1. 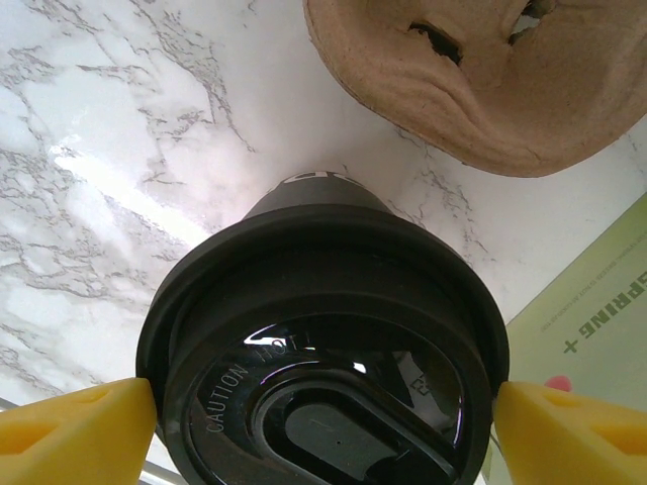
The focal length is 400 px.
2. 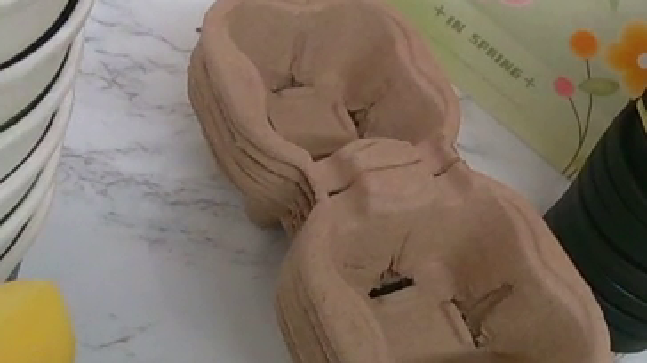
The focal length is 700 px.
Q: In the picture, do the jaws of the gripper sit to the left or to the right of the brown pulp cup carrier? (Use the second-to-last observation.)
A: left
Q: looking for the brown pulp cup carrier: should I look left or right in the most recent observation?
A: right
